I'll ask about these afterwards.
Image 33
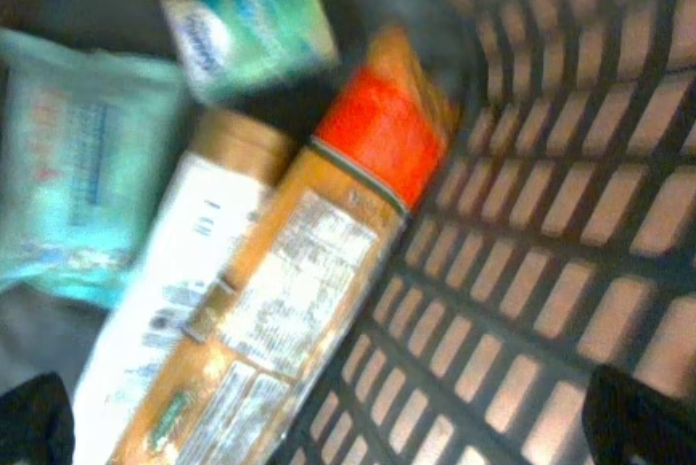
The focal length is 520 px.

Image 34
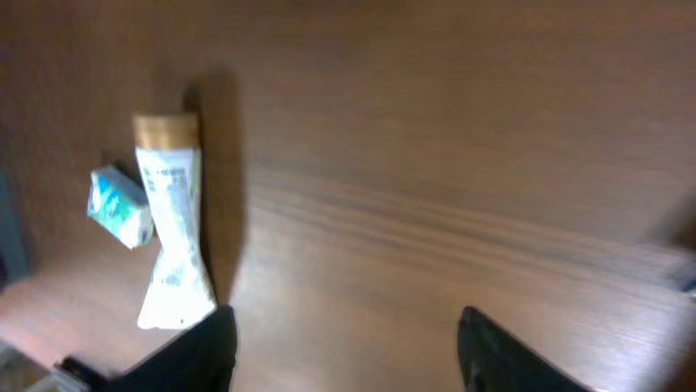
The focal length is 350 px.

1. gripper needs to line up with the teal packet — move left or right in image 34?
left
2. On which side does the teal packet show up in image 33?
left
